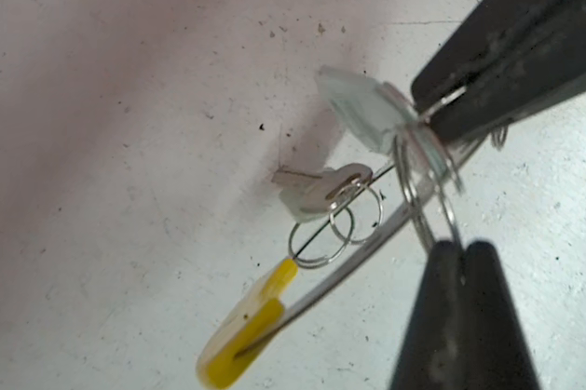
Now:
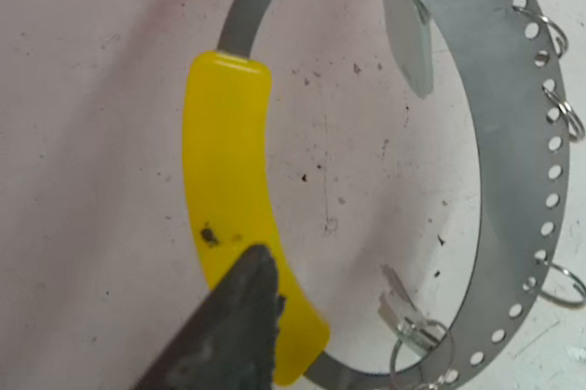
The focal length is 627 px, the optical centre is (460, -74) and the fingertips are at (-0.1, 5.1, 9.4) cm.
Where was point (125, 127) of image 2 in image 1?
[89, 54]
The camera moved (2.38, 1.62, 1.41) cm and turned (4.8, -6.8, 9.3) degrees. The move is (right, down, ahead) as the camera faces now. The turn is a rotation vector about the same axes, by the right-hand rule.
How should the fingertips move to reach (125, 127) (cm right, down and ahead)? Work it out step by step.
Same point in image 1: (89, 54)
Lens distortion: small
Without the rotation = (89, 54) rotated by (-4.8, 6.8, -9.3) degrees = (204, 151)
Shift in x = 204 - 125 = 79 px
Pixels from centre = 204 - 460 = -256 px
Depth = (focal length * move right - pixels from centre * move ahead) / shift = (627 * 2.38 - (-256) * 1.41) / 79 = (1492.26 - (-360.96)) / 79 = 1853.22 / 79 = 23.5 cm
Right of the camera ≈ -12.6 cm
Down from the camera ≈ 7.1 cm
From the fingertips = (right, down, depth) - fingertips = (-12.6, 7.1, 23.5) - (-0.1, 5.1, 9.4) = (-12.5, 2.0, 14.1) cm
Would the fingertips close on that exact spot? no
